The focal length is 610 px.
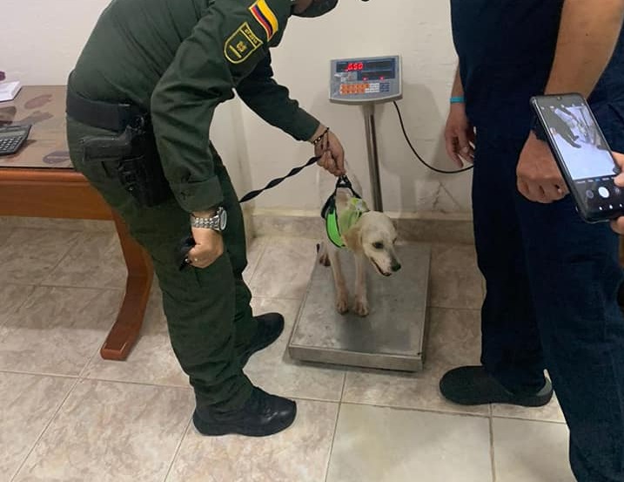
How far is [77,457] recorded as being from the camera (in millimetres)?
1481

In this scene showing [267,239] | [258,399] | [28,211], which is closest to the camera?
[258,399]

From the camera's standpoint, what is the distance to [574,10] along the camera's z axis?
791mm

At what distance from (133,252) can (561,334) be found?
1.26m

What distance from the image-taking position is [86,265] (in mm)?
2139

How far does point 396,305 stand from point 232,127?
30.0 inches

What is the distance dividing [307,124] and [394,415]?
73 cm

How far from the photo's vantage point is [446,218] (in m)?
2.01

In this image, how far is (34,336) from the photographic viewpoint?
1.85 m

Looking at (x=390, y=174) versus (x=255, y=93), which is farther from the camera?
(x=390, y=174)

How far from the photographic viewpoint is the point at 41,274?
2111 mm

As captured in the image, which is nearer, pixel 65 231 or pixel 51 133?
pixel 51 133

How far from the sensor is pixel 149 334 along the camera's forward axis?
5.98 feet

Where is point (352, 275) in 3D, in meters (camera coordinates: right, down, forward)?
(0.12, 0.10, 1.81)

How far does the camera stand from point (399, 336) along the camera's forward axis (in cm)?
162

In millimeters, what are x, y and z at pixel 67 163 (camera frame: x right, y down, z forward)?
(-625, -198, 1556)

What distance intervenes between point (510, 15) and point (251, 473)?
1.09 meters

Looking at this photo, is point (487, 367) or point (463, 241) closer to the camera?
point (487, 367)

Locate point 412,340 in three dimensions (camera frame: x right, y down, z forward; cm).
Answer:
(26, 26, 160)

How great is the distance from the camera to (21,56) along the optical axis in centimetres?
195

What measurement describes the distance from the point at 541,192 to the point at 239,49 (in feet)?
1.68

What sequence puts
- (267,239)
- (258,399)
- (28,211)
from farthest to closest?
(267,239)
(28,211)
(258,399)

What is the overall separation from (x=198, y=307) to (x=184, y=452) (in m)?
0.43
